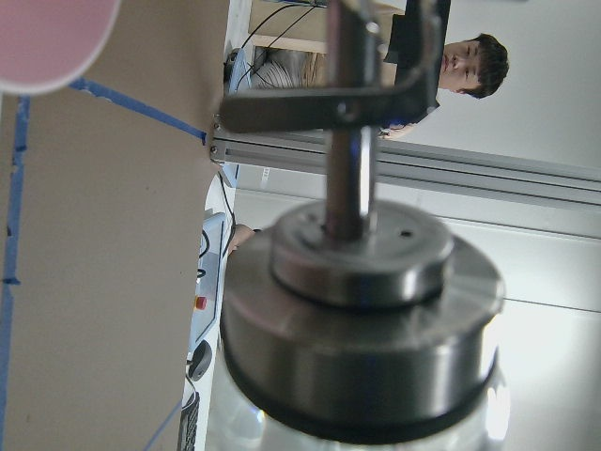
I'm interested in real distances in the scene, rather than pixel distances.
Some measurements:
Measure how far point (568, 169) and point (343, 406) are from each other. 0.578 metres
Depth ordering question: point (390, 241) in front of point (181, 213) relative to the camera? yes
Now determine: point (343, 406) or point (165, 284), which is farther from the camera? point (165, 284)
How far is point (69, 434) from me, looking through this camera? 0.352 metres
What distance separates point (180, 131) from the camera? 0.507 metres
